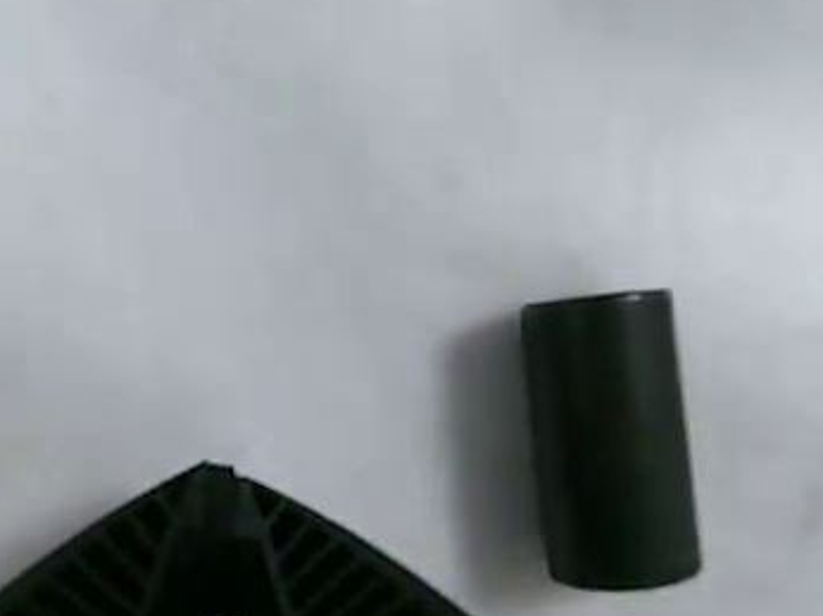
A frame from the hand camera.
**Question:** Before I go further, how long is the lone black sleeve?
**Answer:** 35 millimeters.

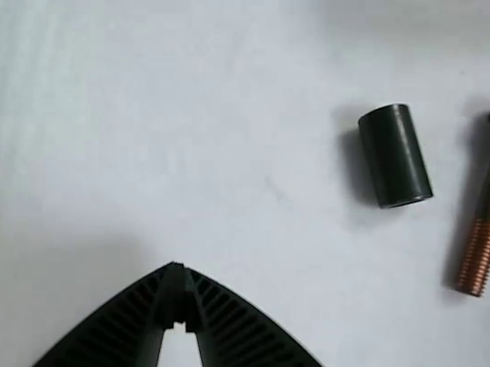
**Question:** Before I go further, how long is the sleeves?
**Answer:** 35 millimeters.

